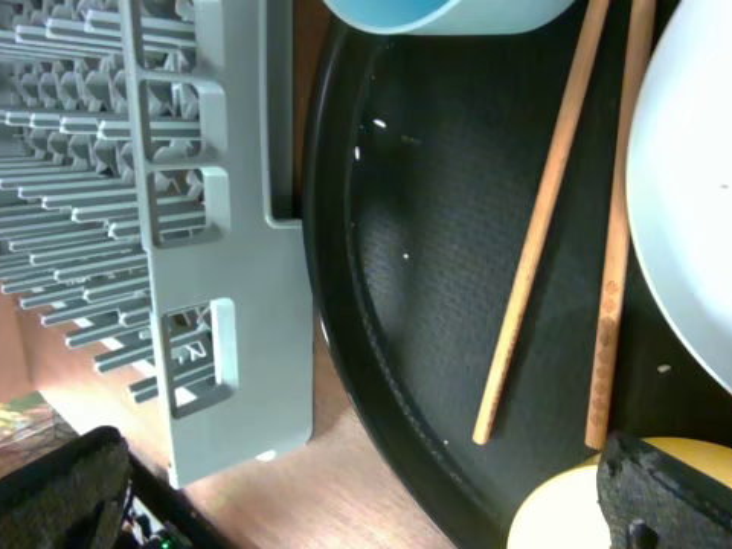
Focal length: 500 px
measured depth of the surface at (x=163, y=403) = 25.9 centimeters
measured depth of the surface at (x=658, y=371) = 18.8 centimeters
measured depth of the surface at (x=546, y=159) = 19.8 centimeters
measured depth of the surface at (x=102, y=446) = 8.6 centimeters
